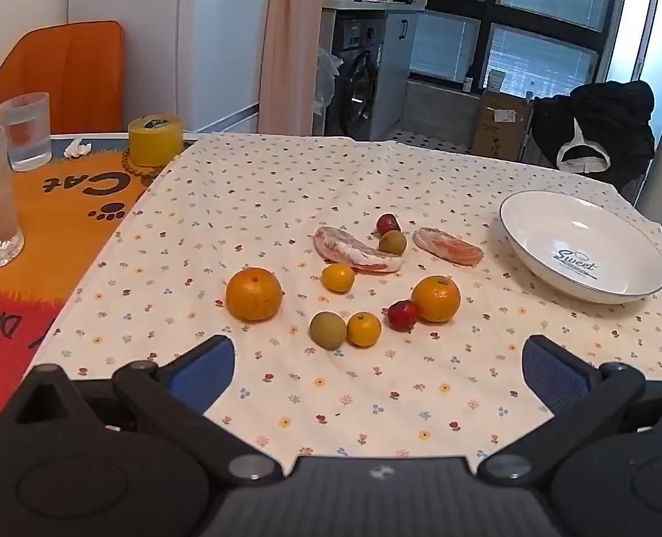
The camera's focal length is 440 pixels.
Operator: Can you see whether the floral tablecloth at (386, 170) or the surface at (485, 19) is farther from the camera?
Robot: surface at (485, 19)
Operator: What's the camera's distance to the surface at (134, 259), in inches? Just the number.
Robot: 15.0
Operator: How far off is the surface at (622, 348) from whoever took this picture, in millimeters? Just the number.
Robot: 332
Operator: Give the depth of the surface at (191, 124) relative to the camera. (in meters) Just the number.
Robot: 1.046
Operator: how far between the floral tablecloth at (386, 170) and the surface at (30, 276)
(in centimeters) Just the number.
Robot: 45.9
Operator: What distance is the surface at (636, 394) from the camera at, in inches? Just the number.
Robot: 2.9
